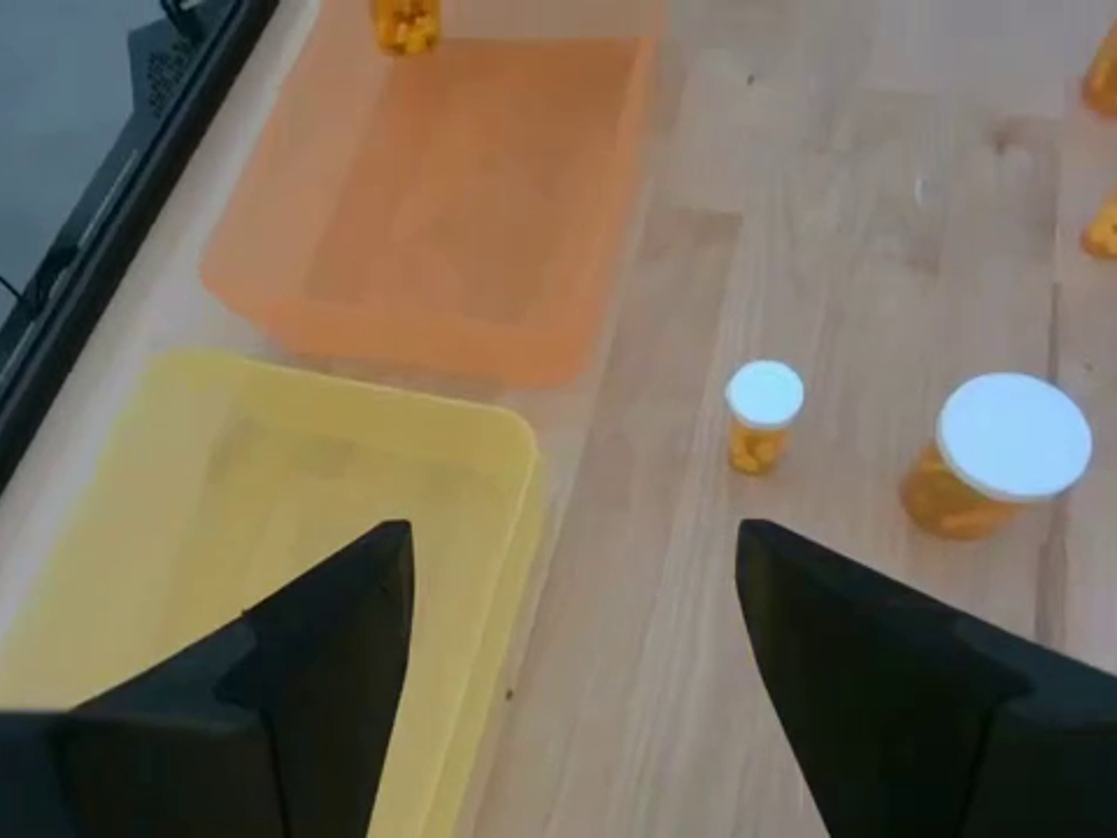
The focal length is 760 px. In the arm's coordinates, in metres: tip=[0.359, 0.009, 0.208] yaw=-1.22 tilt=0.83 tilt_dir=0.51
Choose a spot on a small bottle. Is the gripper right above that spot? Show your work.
Small bottle: pixel (1004, 462)
Going straight down, the gripper lands at: (629, 714)
Error right in the image ≈ 0.129 m
Error up in the image ≈ 0.069 m
Image right, in the arm's axes = (cos(yaw), sin(yaw)) = (cos(-1.22), sin(-1.22)) = (0.344, -0.939)
Image up, in the arm's axes = (-sin(yaw), cos(yaw)) = (0.939, 0.344)
Move = error right * image right + error up * image up = 0.129 * (0.344, -0.939) + 0.069 * (0.939, 0.344) = (0.109, -0.097) m
Goal = tip + move = (0.359, 0.009) + (0.109, -0.097) = (0.468, -0.088) m
Length of the move = sqrt(0.109^2 + (-0.097)^2) = 0.146 m
Lined up (within 0.02 m)? 0.146 >= 0.02, so no
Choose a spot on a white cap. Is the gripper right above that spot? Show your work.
White cap: pixel (766, 387)
Going straight down, the gripper lands at: (629, 714)
Error right in the image ≈ 0.059 m
Error up in the image ≈ 0.106 m
Image right, in the arm's axes = (cos(yaw), sin(yaw)) = (cos(-1.22), sin(-1.22)) = (0.344, -0.939)
Image up, in the arm's axes = (-sin(yaw), cos(yaw)) = (0.939, 0.344)
Move = error right * image right + error up * image up = 0.059 * (0.344, -0.939) + 0.106 * (0.939, 0.344) = (0.120, -0.019) m
Goal = tip + move = (0.359, 0.009) + (0.120, -0.019) = (0.479, -0.010) m
Length of the move = sqrt(0.120^2 + (-0.019)^2) = 0.121 m
Lined up (within 0.02 m)? 0.121 >= 0.02, so no
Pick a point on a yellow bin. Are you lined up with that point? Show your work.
Yellow bin: pixel (264, 455)
Going straight down, the gripper lands at: (629, 714)
Error right in the image ≈ -0.174 m
Error up in the image ≈ 0.125 m
Image right, in the arm's axes = (cos(yaw), sin(yaw)) = (cos(-1.22), sin(-1.22)) = (0.344, -0.939)
Image up, in the arm's axes = (-sin(yaw), cos(yaw)) = (0.939, 0.344)
Move = error right * image right + error up * image up = -0.174 * (0.344, -0.939) + 0.125 * (0.939, 0.344) = (0.058, 0.206) m
Goal = tip + move = (0.359, 0.009) + (0.058, 0.206) = (0.417, 0.215) m
Length of the move = sqrt(0.058^2 + 0.206^2) = 0.214 m
Lined up (within 0.02 m)? 0.214 >= 0.02, so no
